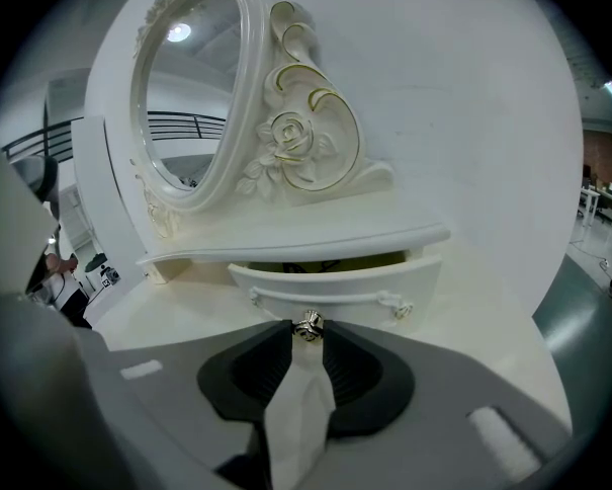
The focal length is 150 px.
(1) Give the range difference of the surface at (346, 130) relative to the surface at (370, 234). Use inches. Say it as you would aloud.
Solution: Three inches
(2) Give the range difference of the surface at (190, 290) relative to the surface at (367, 171). Use inches. Say it as you would aloud.
Solution: Four inches
(3) Give the range difference of the surface at (203, 276) relative to the surface at (327, 103). Use inches. Say it as you would aloud.
Solution: Seven inches
(4) How far back from the lens is the surface at (344, 150) in inches? Say it as you would aloud.
Solution: Seven inches
(5) Estimate how far the surface at (203, 276) lies from the surface at (344, 150) in the physical scene. Use inches. Say it as you would aloud.
Solution: Fifteen inches
